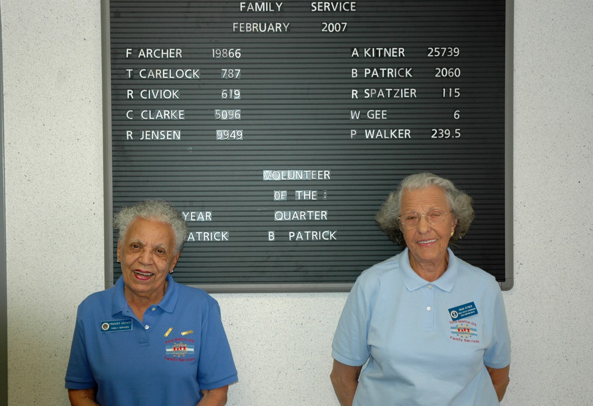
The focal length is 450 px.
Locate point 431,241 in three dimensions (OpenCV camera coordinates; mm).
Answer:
(467, 134, 1548)

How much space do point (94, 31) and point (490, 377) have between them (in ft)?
6.77

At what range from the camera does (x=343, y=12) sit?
1801 mm

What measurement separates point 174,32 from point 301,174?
2.47 feet

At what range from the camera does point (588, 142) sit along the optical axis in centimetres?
186

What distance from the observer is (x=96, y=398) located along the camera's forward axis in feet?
5.36

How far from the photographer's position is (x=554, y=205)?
187 cm

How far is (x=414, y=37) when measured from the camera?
5.93ft

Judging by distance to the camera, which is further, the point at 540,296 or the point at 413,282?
the point at 540,296

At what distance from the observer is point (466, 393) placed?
1518mm

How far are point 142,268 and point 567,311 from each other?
1720 millimetres

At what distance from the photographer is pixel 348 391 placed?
1683mm

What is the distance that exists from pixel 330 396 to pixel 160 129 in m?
1.30

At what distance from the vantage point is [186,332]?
159cm

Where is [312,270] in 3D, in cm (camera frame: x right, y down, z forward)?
(7, 27, 183)

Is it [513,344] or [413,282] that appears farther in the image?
[513,344]

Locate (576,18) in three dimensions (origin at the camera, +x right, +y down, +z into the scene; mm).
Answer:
(1156, -760, 1850)

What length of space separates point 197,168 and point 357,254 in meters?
0.74

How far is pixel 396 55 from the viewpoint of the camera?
1.81 metres

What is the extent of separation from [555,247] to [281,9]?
1.49 metres
